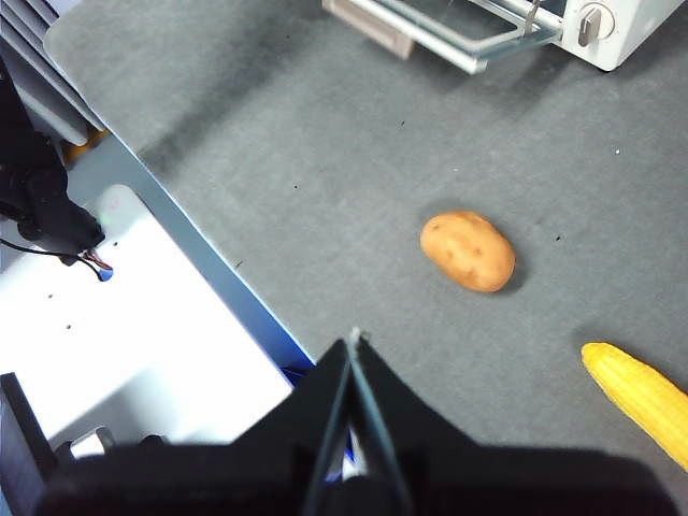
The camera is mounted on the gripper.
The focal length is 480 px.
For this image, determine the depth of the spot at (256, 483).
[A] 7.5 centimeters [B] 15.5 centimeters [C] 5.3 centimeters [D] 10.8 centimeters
[C]
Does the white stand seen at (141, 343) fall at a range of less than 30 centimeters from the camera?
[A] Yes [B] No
[B]
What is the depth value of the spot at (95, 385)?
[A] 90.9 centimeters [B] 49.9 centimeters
[B]
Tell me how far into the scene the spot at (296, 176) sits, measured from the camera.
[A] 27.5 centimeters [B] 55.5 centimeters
[B]
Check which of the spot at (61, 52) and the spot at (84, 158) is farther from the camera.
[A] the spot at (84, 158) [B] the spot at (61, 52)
[A]
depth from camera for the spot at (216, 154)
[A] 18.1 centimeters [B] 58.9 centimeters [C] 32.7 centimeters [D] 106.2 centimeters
[B]
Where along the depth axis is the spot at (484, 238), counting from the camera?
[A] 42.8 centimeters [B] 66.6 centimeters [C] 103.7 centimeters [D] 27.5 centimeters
[A]
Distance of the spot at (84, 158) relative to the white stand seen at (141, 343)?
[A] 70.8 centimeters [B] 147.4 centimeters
[B]
